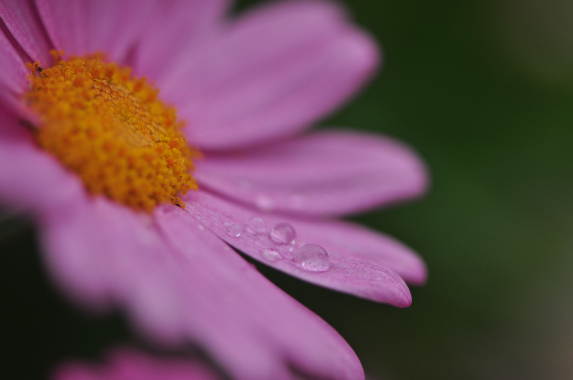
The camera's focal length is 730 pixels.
How long is the orange floret at pixel (111, 130), as best you can tell, in millimetres? Digits only.
14
How far away from the viewer does the orange floret at pixel (111, 130) sit, in millimetres? Digits only.
52
